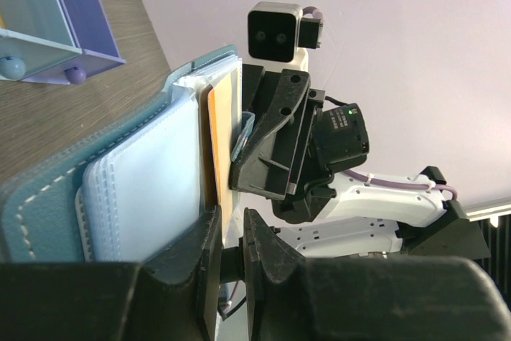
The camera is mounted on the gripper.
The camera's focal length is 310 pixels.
Q1. Along the viewing direction, how far away is the blue wallet seen at (30, 212) (cm)? Roughly is fine. Reply in plain English.
A1. From the look of it, the blue wallet seen at (30, 212) is 7 centimeters from the camera.

Q2. The blue wallet seen at (30, 212) — left of the gripper or not? Yes or no?
A2. yes

